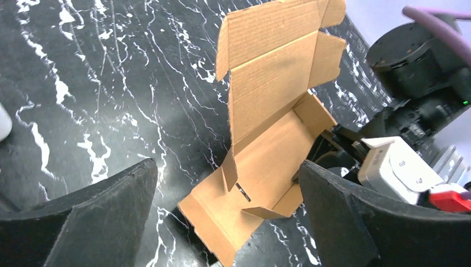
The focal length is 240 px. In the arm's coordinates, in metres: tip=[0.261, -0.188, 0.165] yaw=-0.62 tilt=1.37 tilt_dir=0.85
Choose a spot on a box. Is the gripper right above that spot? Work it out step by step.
Box: at (280, 57)
Spot straight below the gripper: (172, 205)
Error right in the picture ≈ 0.076 m
Error up in the picture ≈ 0.148 m
Picture right, in the arm's axes = (cos(yaw), sin(yaw)) = (cos(-0.62), sin(-0.62)) = (0.814, -0.581)
Picture up, in the arm's axes = (-sin(yaw), cos(yaw)) = (0.581, 0.814)
Move = error right × picture right + error up × picture up = 0.076 × (0.814, -0.581) + 0.148 × (0.581, 0.814) = (0.148, 0.076) m
Goal = tip + move = (0.261, -0.188) + (0.148, 0.076) = (0.409, -0.112) m
Length of the move = √(0.148² + 0.076²) = 0.166 m
Lined up (within 0.02 m)? 0.166 ≥ 0.02, so no
